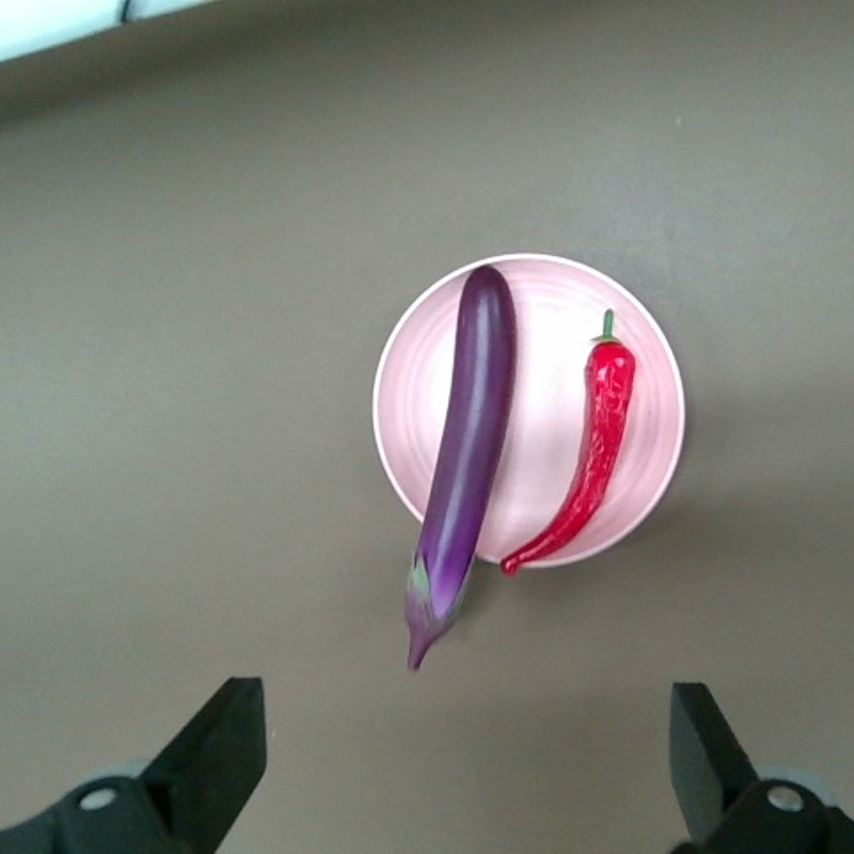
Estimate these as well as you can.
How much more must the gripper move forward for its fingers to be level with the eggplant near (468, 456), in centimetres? Around 25.8 cm
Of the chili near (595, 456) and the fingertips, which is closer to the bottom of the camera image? The fingertips
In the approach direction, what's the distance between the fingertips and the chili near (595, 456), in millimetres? Around 266 mm
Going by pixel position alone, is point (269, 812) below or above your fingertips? Below
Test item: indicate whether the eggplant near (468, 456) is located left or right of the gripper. Left
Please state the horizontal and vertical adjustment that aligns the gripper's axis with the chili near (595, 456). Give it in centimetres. Right 6.0 cm and up 2.6 cm
